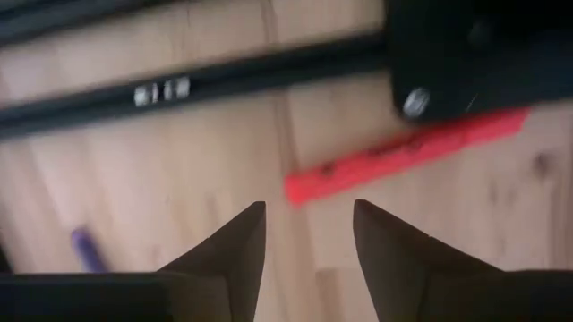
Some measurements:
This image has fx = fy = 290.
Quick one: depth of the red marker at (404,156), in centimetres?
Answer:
Approx. 15.0 cm
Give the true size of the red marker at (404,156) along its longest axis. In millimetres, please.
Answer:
Approx. 126 mm
